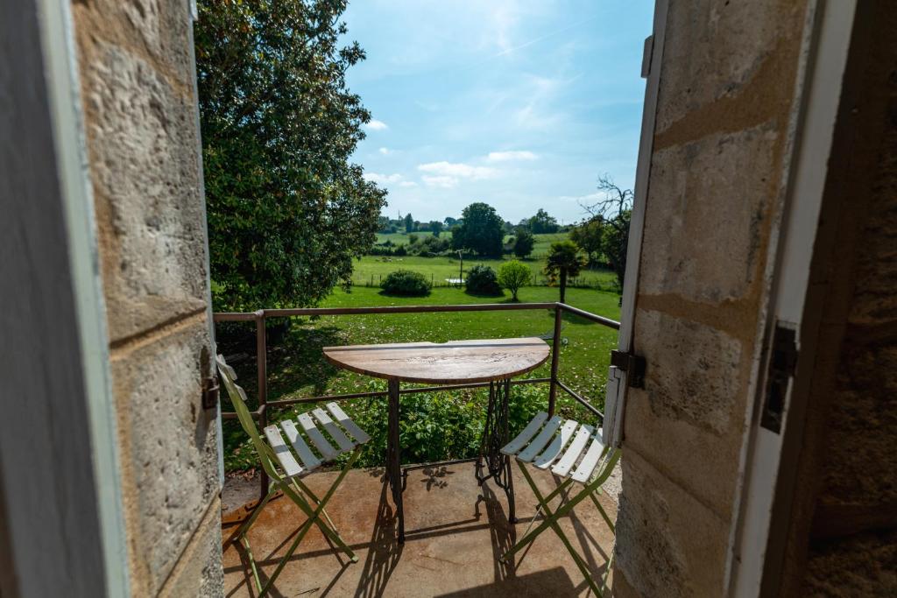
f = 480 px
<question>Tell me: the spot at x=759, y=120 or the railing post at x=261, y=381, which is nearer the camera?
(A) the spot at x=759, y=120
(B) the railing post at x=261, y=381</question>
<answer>A</answer>
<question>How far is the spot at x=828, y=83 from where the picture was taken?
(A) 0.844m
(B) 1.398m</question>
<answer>A</answer>
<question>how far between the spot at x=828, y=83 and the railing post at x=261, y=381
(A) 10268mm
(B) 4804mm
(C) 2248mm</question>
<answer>C</answer>
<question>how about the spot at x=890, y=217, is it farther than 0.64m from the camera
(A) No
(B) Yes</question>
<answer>B</answer>
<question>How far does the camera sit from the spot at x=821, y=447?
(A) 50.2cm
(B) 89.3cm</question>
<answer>B</answer>
